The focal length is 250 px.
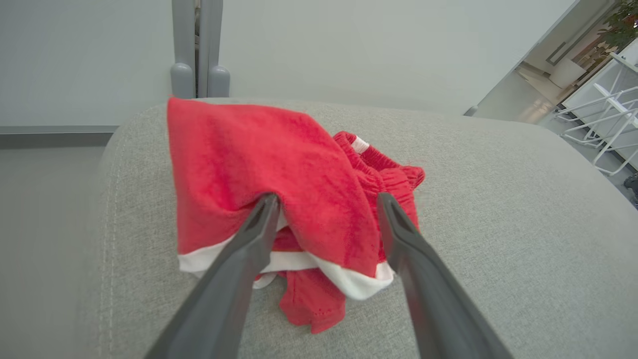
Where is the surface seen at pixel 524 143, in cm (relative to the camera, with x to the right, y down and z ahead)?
(44.1, -7.4, 51.1)

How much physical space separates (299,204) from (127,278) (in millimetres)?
139

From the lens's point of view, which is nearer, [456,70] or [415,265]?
[415,265]

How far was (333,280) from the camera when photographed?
127mm

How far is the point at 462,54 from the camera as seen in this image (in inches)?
28.20

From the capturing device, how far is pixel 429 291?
0.065 m

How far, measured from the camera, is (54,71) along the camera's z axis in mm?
396

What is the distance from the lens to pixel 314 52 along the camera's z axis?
549 millimetres

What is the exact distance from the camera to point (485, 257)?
24.4 cm

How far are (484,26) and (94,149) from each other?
40.79 inches

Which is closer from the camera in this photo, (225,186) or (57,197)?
(225,186)

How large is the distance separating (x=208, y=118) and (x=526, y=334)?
0.301 meters

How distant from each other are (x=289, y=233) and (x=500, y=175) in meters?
0.380

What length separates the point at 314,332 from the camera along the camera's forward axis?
0.150m

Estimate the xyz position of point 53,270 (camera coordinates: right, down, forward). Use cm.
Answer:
(-44.5, 15.6, 38.7)

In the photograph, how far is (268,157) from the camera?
0.117 meters

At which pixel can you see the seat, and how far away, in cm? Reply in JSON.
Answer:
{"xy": [498, 200], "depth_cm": 32.0}

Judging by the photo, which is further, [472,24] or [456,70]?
[456,70]
